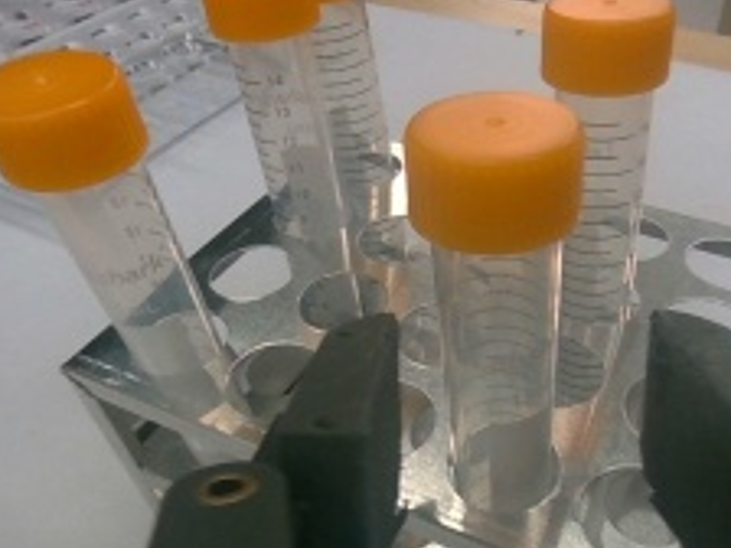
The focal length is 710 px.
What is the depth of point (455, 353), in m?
0.090
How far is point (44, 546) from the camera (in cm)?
19.1
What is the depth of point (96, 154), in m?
0.097
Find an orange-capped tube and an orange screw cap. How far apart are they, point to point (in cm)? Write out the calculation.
Orange-capped tube: pixel (494, 141), depth ≈ 7.4 cm
Orange screw cap: pixel (608, 24), depth ≈ 10.4 cm
Offset in the image plane ≈ 3.2 cm
Depth offset = 10.4 − 7.4 = 3.0 cm
Straight-line distance = √(offset in the image plane² + depth offset²) = √(3.2² + 3.0²) = 4.4 cm
